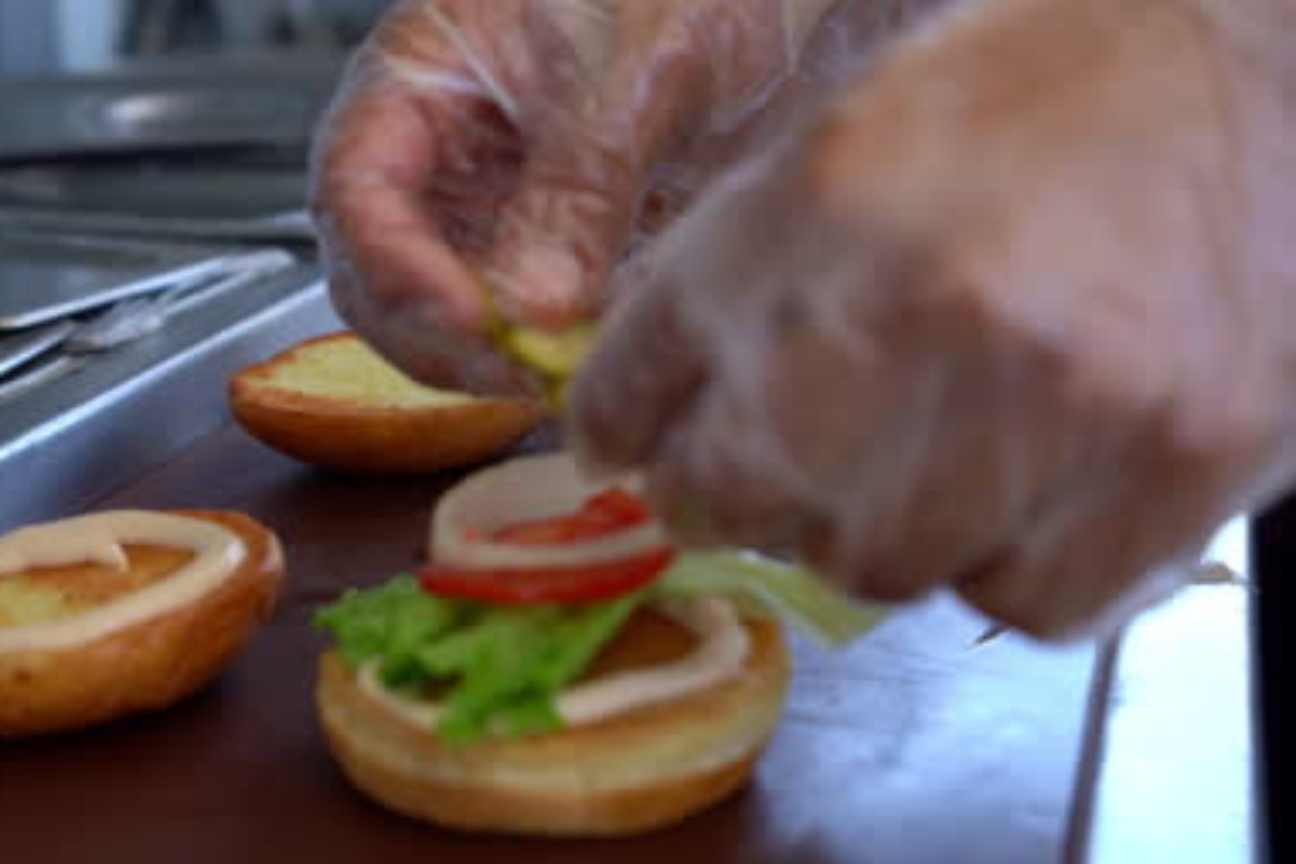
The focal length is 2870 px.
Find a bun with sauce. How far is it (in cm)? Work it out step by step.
Location: (562, 661)
Endpoints: (318, 688), (869, 620)
Size in the image = sqrt((869 - 318)^2 + (688 - 620)^2) = 555 px
Actual size: about 12.3 cm
Depth = focal length * actual size / size in the image = 2870 * 12.3 / 555 = 63.6 cm
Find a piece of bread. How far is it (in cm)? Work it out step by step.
Location: (566, 760)
Endpoints: (345, 770), (770, 736)
Size in the image = sqrt((770 - 345)^2 + (770 - 736)^2) = 426 px
Actual size: about 9.2 cm
Depth = focal length * actual size / size in the image = 2870 * 9.2 / 426 = 62.0 cm
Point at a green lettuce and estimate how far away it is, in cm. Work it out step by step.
Location: (552, 641)
Endpoints: (348, 661), (879, 613)
Size in the image = sqrt((879 - 348)^2 + (661 - 613)^2) = 533 px
Actual size: about 11.9 cm
Depth = focal length * actual size / size in the image = 2870 * 11.9 / 533 = 64.1 cm
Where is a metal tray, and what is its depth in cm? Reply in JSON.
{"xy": [103, 113], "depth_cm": 123.2}
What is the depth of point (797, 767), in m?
0.649
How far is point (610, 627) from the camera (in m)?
0.640
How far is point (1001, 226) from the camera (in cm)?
51.3
